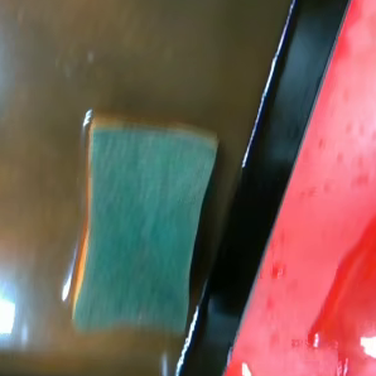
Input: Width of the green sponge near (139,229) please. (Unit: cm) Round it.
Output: 5
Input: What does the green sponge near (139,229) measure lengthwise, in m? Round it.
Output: 0.09
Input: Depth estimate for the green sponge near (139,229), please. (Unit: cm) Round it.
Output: 18
